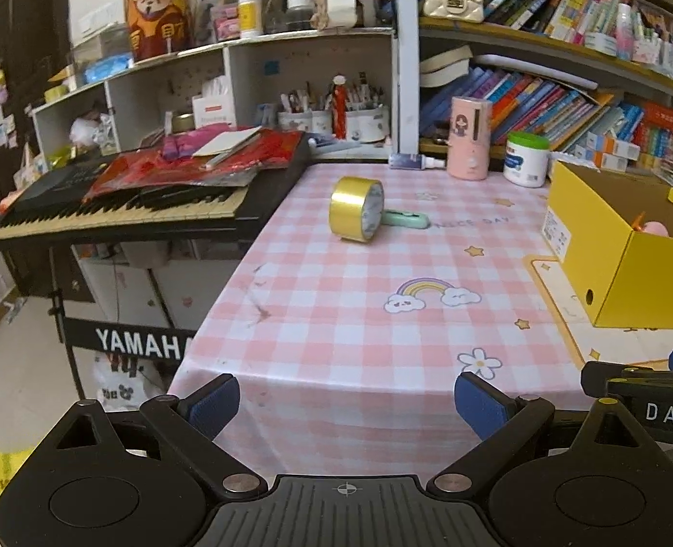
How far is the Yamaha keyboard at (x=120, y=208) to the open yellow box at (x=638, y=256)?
approx. 83.2 cm
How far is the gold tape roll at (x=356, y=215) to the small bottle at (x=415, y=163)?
approx. 36.1 cm
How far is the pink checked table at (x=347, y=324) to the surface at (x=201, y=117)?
approx. 78.7 cm
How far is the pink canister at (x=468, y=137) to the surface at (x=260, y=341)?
approx. 55.3 cm
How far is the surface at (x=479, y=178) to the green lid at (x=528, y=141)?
approx. 13.4 cm
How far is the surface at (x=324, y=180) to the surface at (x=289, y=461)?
approx. 51.5 cm
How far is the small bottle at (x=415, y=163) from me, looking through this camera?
approx. 72.2 cm
